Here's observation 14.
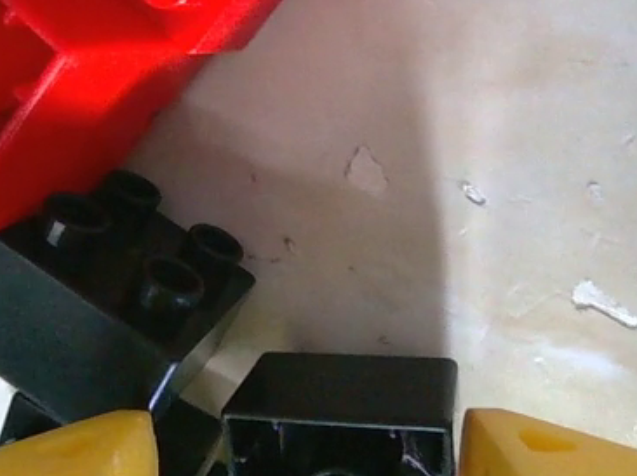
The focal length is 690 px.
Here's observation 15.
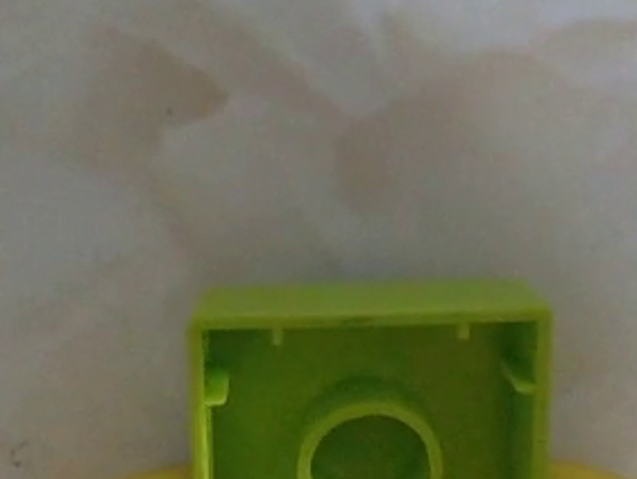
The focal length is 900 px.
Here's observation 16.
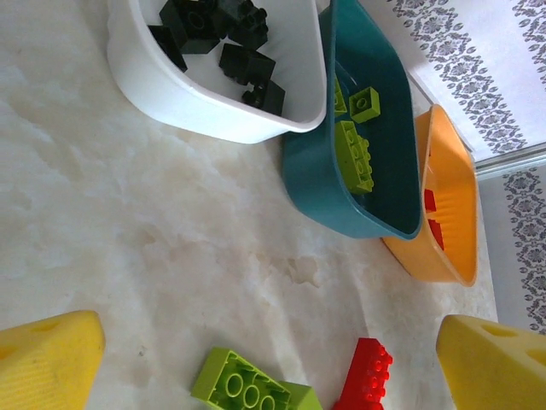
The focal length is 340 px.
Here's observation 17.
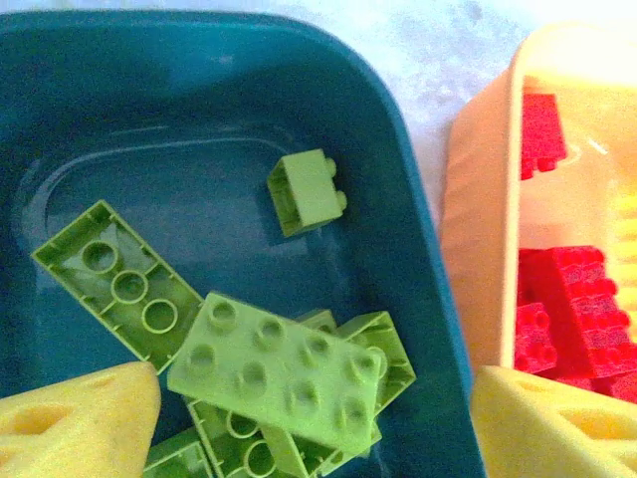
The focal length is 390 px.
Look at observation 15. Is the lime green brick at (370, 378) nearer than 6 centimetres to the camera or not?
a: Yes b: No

b: No

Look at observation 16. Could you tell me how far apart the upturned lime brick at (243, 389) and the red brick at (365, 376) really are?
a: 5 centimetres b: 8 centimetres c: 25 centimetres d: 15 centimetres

d: 15 centimetres

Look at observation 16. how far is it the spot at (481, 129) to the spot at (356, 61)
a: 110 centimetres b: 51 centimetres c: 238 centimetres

b: 51 centimetres

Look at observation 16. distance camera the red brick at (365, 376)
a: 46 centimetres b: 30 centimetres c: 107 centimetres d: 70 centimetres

b: 30 centimetres

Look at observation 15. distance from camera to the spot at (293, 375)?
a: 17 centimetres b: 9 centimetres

b: 9 centimetres

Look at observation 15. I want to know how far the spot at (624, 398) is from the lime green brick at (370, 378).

3 centimetres

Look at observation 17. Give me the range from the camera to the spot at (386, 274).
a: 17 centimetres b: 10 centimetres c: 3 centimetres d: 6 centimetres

a: 17 centimetres

